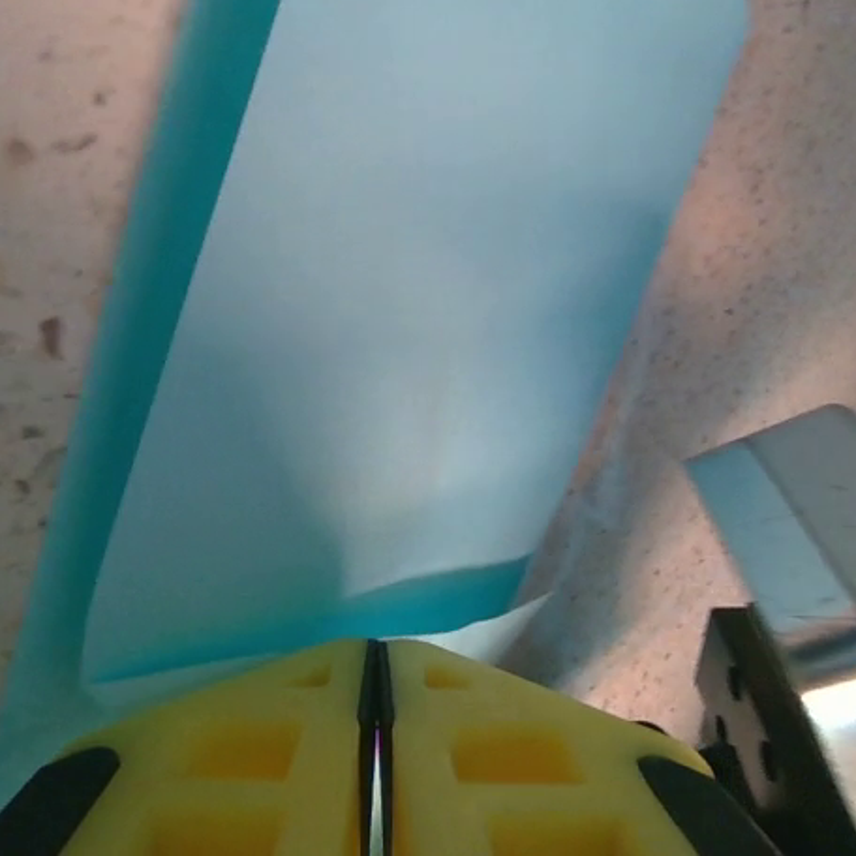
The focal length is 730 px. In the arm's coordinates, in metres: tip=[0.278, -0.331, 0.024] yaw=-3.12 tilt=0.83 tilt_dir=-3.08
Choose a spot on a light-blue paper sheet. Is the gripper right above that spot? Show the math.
Light-blue paper sheet: at (419, 162)
Going straight down, the gripper lands at: (326, 637)
Error right in the picture ≈ 0.015 m
Error up in the picture ≈ 0.061 m
Picture right, in the arm's axes = (cos(yaw), sin(yaw)) = (cos(-3.12), sin(-3.12)) = (-1.000, -0.022)
Picture up, in the arm's axes = (-sin(yaw), cos(yaw)) = (0.022, -1.000)
Move = error right × picture right + error up × picture up = 0.015 × (-1.000, -0.022) + 0.061 × (0.022, -1.000) = (-0.014, -0.061) m
New position = tip + move = (0.278, -0.331) + (-0.014, -0.061) = (0.264, -0.392) m
Length of the move = √((-0.014)² + (-0.061)²) = 0.063 m
Lined up (within 0.02 m)? 0.063 ≥ 0.02, so no
